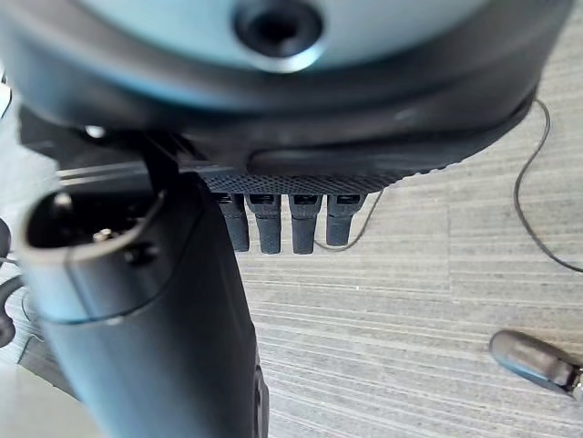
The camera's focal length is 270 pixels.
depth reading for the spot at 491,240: 54.0 cm.
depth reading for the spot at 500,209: 54.0 cm.
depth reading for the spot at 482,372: 50.8 cm.
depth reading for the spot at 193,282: 5.8 cm.
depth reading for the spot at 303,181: 8.9 cm.
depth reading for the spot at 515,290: 50.7 cm.
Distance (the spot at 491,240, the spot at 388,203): 21.4 cm.
